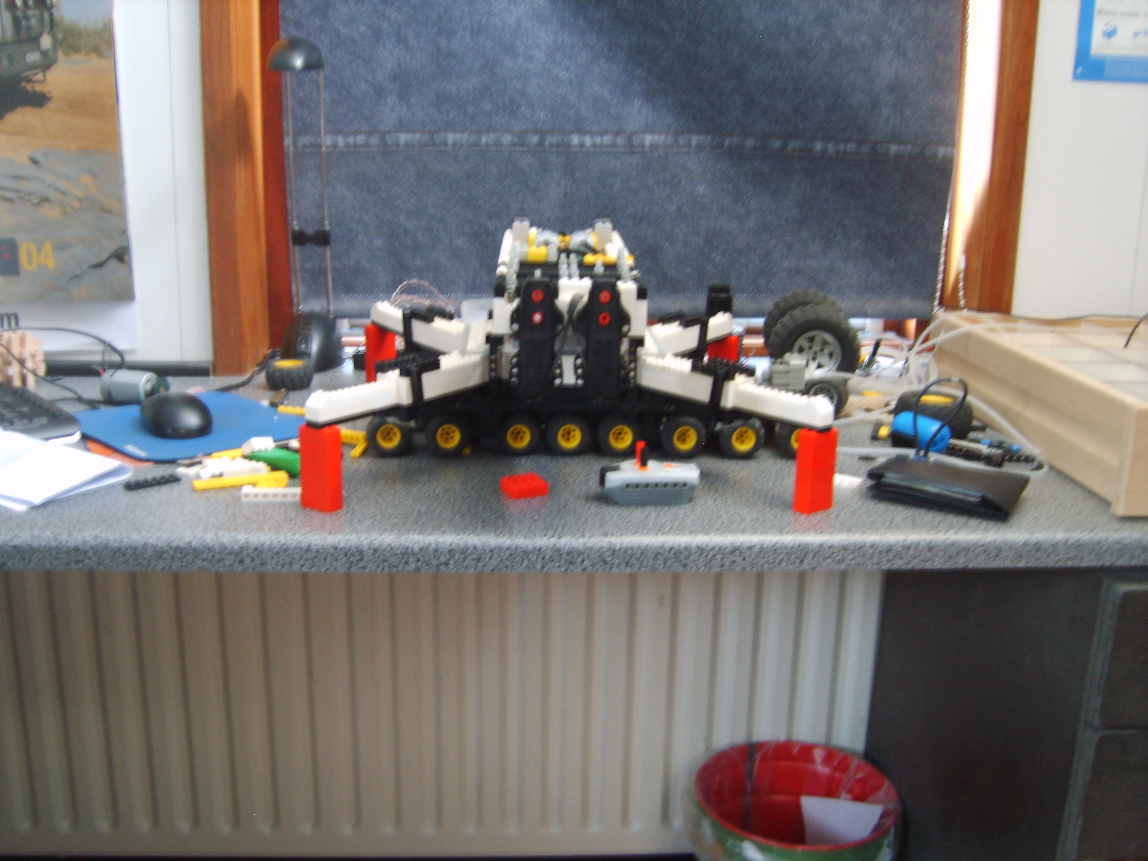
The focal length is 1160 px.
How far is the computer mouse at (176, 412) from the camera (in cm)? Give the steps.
Edge pixels: (142, 415), (211, 415)
Physical size ≈ 7.0 cm
Size in the image = 211 - 142 = 69 px
Depth = focal length * physical size / size in the image = 1160 * 7.0 / 69 = 117.7 cm
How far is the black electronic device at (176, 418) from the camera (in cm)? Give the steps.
Edge pixels: (141, 414), (211, 414)
Physical size ≈ 7.0 cm
Size in the image = 211 - 141 = 70 px
Depth = focal length * physical size / size in the image = 1160 * 7.0 / 70 = 116.0 cm
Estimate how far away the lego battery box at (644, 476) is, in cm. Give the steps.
Edge pixels: (600, 472), (700, 472)
Physical size ≈ 8.5 cm
Size in the image = 700 - 600 = 100 px
Depth = focal length * physical size / size in the image = 1160 * 8.5 / 100 = 98.6 cm
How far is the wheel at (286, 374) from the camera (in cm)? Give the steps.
Edge pixels: (264, 371), (314, 371)
Physical size ≈ 5.9 cm
Size in the image = 314 - 264 = 50 px
Depth = focal length * physical size / size in the image = 1160 * 5.9 / 50 = 136.9 cm
